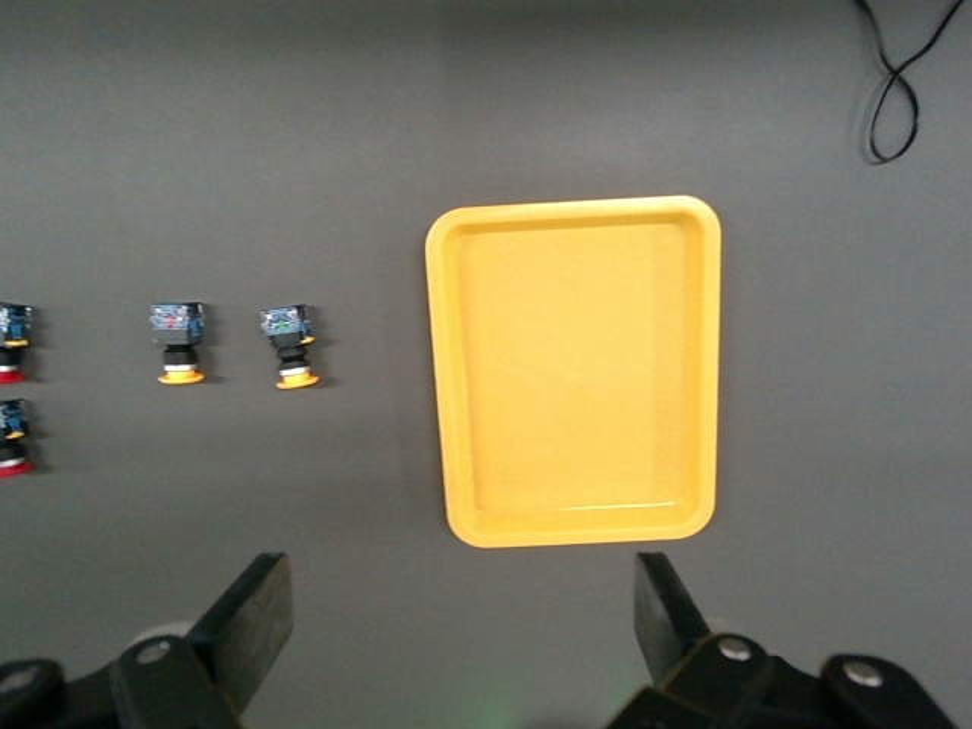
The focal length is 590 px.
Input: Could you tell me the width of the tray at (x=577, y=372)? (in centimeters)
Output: 26.8 centimeters
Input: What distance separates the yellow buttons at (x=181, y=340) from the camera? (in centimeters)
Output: 56.5 centimeters
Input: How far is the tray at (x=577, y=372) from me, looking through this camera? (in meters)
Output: 0.583 meters
